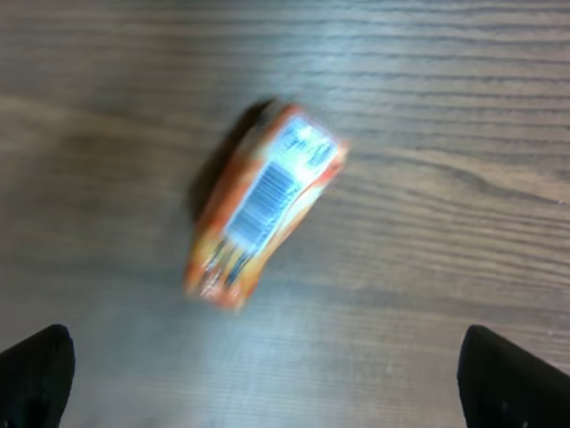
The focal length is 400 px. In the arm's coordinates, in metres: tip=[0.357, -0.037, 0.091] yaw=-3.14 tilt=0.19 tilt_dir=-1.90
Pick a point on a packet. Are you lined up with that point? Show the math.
Packet: at (289, 156)
Going straight down, the gripper lands at: (249, 269)
Error right in the picture ≈ 0.013 m
Error up in the picture ≈ 0.039 m
Picture right, in the arm's axes = (cos(yaw), sin(yaw)) = (cos(-3.14), sin(-3.14)) = (-1.000, -0.002)
Picture up, in the arm's axes = (-sin(yaw), cos(yaw)) = (0.002, -1.000)
Move = error right × picture right + error up × picture up = 0.013 × (-1.000, -0.002) + 0.039 × (0.002, -1.000) = (-0.013, -0.039) m
Target = tip + move = (0.357, -0.037) + (-0.013, -0.039) = (0.344, -0.076) m
Distance to move = √((-0.013)² + (-0.039)²) = 0.041 m
Lined up (within 0.02 m)? 0.041 ≥ 0.02, so no
